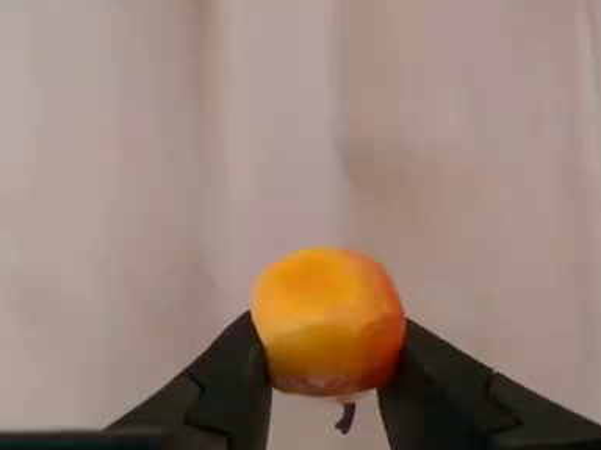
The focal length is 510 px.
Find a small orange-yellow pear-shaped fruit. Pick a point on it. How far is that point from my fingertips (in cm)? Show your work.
Where the fingertips would meet: pixel (325, 337), depth ≈ 11.0 cm
Small orange-yellow pear-shaped fruit: pixel (324, 308), depth ≈ 8.5 cm
Ahead = object depth - fingertip depth = 8.5 - 11.0 = -2.5 cm
Right of the fingertips ≈ -0.2 cm
Down from the fingertips ≈ -0.9 cm
Distance = √(ahead² + right² + down²) = √((-2.5)² + (-0.2)² + (-0.9)²) = 2.7 cm
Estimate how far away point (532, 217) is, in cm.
17.8
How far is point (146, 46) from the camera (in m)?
0.194
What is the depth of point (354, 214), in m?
0.182
